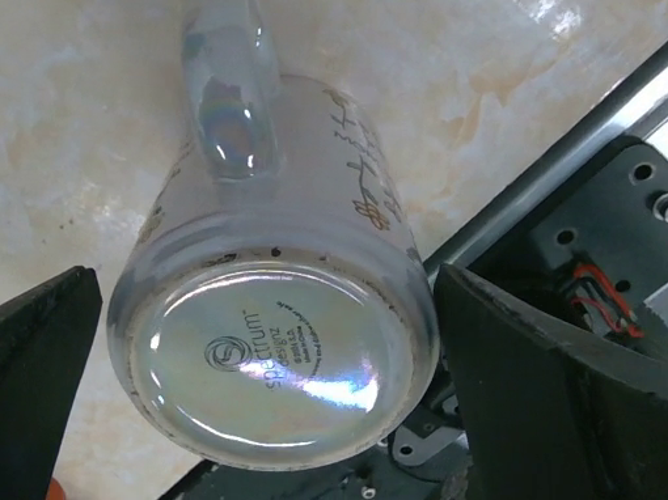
Question: What's the depth of the mug seen at [274, 329] in this frame? Roughly is fine.
Answer: Approximately 122 millimetres.

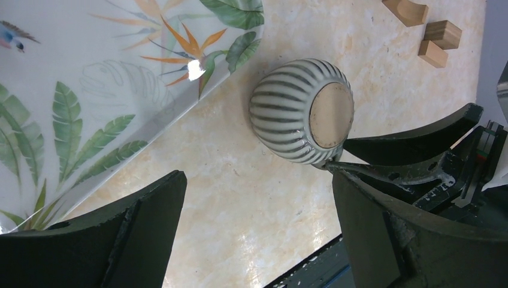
Question: What's the depth of the tray seen at [113, 64] in this frame? Roughly is fine.
Answer: Approximately 196 millimetres.

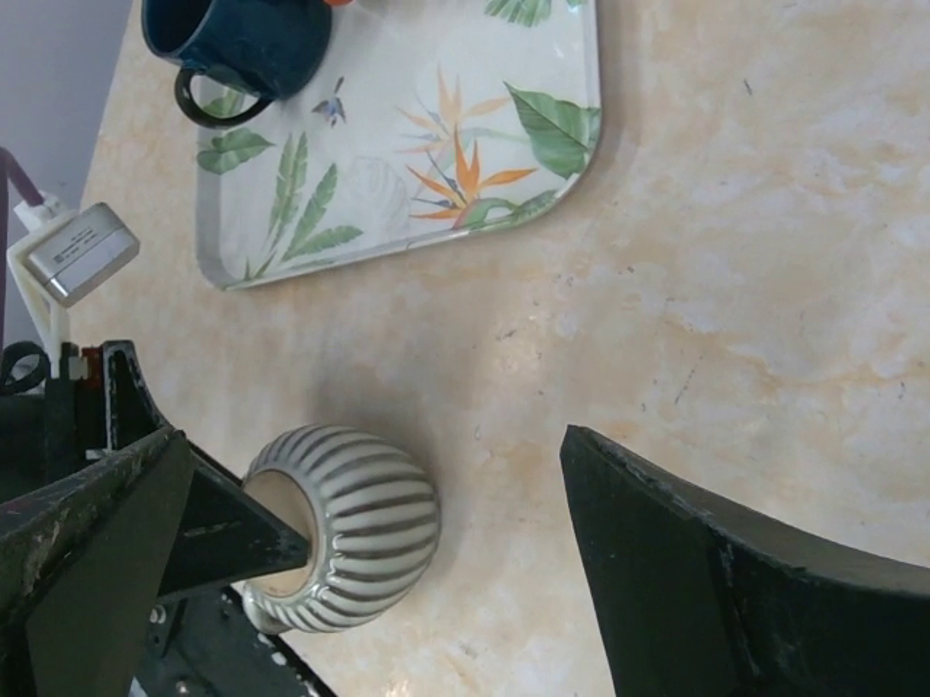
Question: What's the depth of the dark blue mug seen at [243, 42] in this frame? Roughly is fine.
Answer: Approximately 367 millimetres.

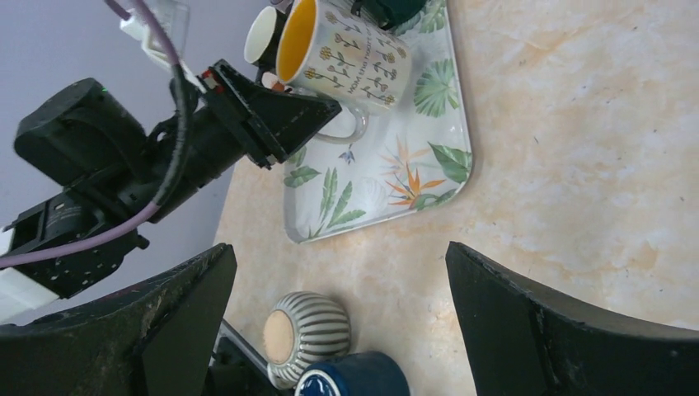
Question: What's the depth of the leaf-patterned tray seen at [363, 183] in this frame? Roughly is fine.
Answer: Approximately 460 millimetres.

